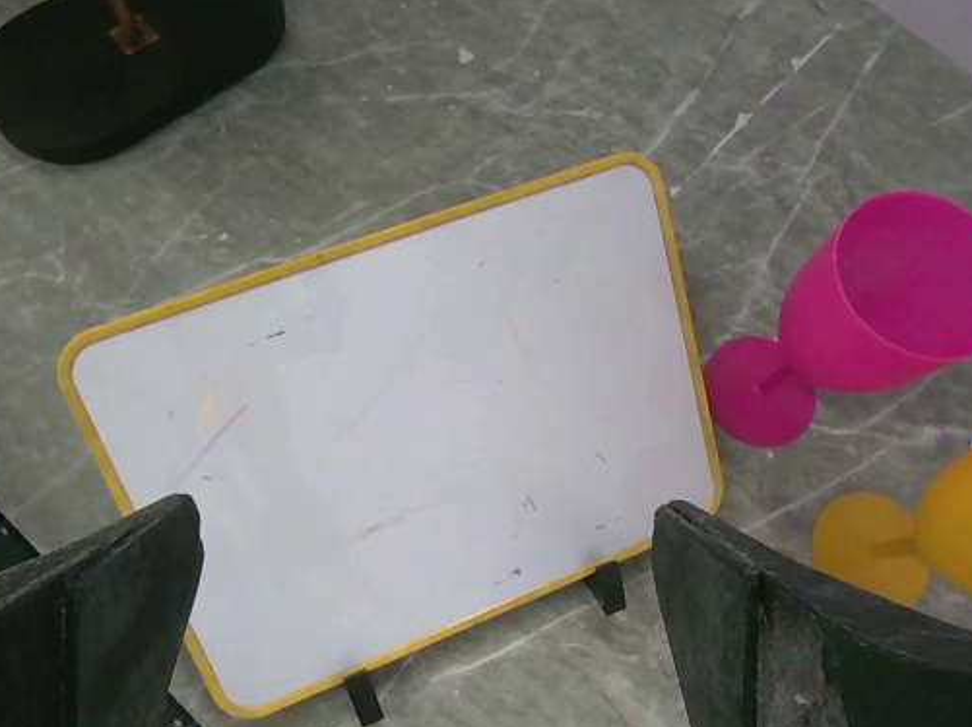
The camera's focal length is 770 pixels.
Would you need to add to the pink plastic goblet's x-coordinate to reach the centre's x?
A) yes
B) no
B
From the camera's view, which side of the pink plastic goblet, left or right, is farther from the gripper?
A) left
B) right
B
